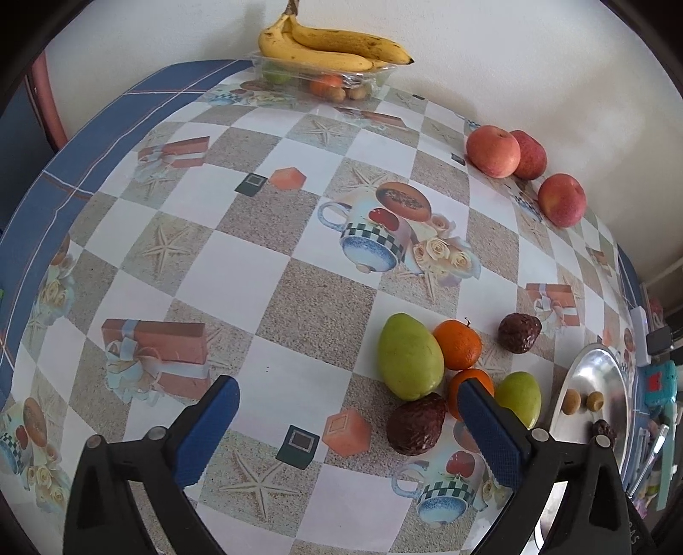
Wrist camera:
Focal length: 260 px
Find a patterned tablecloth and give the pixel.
(273, 278)
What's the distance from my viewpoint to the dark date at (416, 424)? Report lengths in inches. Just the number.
5.1
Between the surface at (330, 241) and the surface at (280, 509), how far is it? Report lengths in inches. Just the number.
7.5
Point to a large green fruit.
(409, 355)
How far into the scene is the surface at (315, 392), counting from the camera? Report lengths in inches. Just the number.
6.1
